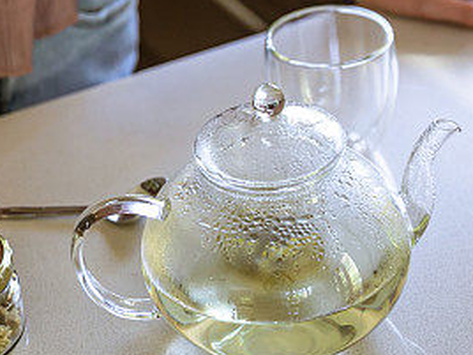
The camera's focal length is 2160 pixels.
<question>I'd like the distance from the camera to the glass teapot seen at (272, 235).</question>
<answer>111.1 centimetres</answer>
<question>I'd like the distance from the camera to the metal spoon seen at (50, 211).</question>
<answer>128.2 centimetres</answer>
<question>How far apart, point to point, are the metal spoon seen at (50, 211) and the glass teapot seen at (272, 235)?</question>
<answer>21.6 centimetres</answer>
